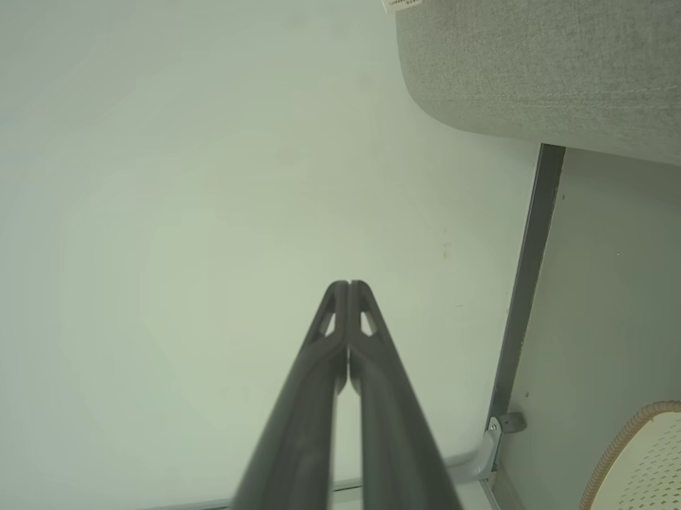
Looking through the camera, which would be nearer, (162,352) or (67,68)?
(67,68)

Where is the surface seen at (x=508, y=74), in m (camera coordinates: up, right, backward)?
(0.117, 0.108, -0.224)

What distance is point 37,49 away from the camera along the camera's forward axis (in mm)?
472

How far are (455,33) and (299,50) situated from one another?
1.021 feet

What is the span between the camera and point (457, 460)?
94.3cm

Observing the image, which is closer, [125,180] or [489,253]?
[125,180]

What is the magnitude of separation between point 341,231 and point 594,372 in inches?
20.93

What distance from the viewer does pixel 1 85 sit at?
0.480m

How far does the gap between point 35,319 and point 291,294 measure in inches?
17.76

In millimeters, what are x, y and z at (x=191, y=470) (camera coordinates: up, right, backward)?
(-532, -368, -823)

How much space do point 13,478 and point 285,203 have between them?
91.1cm

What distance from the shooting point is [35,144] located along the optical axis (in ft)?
1.687

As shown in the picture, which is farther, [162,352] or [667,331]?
[162,352]

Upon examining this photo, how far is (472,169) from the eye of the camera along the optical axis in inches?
24.41

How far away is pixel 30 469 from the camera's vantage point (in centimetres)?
75.3

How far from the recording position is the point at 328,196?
60.7cm

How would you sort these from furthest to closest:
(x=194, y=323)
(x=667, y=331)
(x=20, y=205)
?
(x=194, y=323), (x=20, y=205), (x=667, y=331)

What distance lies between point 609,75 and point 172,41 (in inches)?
20.85

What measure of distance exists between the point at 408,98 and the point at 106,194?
1.620 ft

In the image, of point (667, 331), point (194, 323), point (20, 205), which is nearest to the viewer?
point (667, 331)

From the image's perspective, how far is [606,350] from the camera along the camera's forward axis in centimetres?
55.5

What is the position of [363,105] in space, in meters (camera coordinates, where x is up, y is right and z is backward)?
(0.233, 0.036, -0.556)

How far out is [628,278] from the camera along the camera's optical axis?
510 millimetres
